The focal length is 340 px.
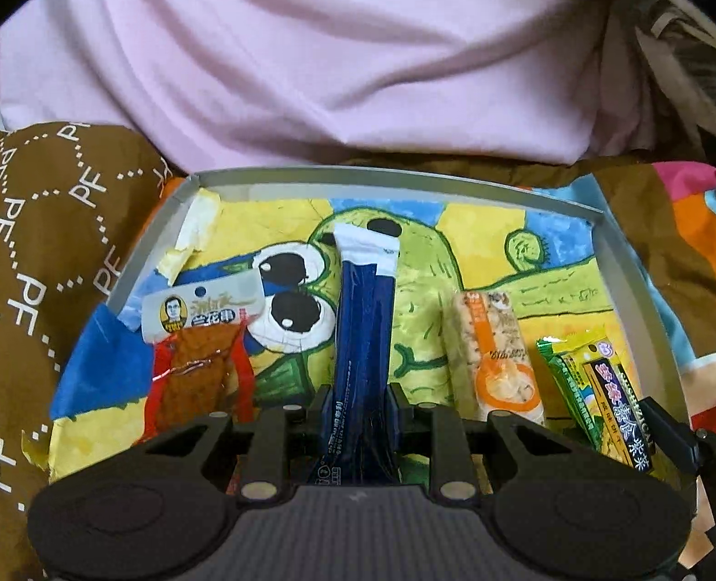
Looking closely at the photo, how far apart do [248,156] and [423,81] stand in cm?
18.6

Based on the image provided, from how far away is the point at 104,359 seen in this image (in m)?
0.152

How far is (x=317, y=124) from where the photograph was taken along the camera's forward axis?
274 millimetres

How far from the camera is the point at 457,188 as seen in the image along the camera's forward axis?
243 millimetres

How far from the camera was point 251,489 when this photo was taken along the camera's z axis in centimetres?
5.7

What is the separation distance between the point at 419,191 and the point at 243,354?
173 mm

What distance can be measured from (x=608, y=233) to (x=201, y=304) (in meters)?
0.309

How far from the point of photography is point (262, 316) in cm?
19.8

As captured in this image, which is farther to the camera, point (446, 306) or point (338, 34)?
point (338, 34)

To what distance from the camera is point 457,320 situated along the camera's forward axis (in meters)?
0.165

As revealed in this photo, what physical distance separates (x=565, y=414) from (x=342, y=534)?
0.166m

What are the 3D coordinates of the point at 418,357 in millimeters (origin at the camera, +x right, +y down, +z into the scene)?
(33, 37, 182)

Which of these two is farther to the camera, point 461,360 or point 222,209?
point 222,209

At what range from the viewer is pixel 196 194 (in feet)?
0.805

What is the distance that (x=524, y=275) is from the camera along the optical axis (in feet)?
0.722

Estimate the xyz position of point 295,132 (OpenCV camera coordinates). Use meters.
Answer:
(-0.056, -0.143, 0.278)

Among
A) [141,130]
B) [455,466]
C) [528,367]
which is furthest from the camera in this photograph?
[141,130]

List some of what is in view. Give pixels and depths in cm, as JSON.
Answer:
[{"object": "blue packet", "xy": [363, 322], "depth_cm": 16.4}, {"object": "tray", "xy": [631, 277], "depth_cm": 19.3}]
